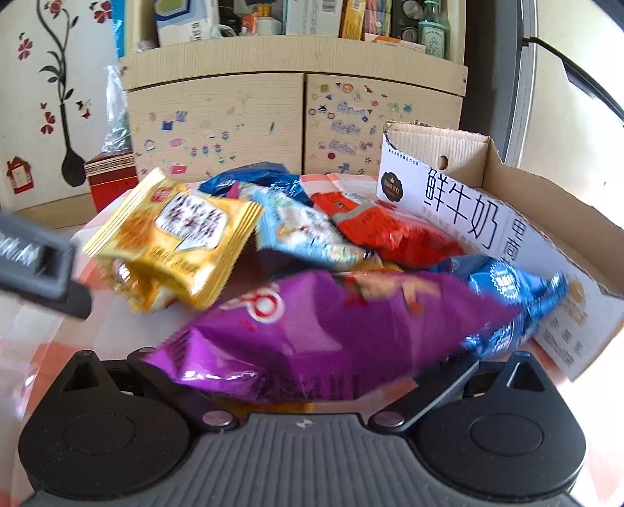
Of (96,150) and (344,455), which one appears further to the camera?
(96,150)

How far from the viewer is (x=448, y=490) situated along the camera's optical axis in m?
0.034

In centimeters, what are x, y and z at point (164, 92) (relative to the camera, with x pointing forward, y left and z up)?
(32.3, 19.7, 24.8)

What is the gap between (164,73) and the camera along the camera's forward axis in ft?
1.001

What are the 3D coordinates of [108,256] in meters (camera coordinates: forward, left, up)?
(0.135, 0.108, 0.006)

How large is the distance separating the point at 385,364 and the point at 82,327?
0.664ft

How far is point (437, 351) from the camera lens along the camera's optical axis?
74 millimetres

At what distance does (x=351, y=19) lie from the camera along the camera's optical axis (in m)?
0.303

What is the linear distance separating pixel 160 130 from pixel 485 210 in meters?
0.419

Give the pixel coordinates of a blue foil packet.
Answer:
(511, 296)

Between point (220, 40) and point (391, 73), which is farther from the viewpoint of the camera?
point (391, 73)

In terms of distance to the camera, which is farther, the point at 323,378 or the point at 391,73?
the point at 391,73

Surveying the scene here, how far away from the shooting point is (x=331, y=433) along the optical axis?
2.08 inches

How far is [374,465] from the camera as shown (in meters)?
0.043

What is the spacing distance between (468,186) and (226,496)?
1.332 ft

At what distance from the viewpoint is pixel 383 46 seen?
31.0cm

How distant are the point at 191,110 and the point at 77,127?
0.767 m

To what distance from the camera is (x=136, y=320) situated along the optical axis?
0.563 feet
